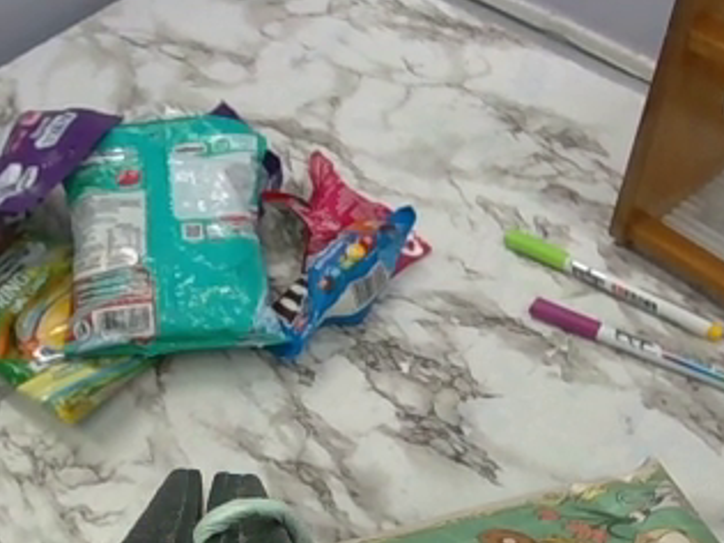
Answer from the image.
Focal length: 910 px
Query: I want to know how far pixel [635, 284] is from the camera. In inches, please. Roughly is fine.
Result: 23 in
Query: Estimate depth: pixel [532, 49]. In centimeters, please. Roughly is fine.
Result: 75 cm
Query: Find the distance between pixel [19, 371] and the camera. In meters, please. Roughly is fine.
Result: 0.50 m
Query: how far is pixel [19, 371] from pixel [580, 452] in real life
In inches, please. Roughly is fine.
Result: 13 in
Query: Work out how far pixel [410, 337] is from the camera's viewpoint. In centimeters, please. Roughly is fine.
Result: 56 cm
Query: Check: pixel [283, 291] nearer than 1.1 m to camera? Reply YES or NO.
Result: YES
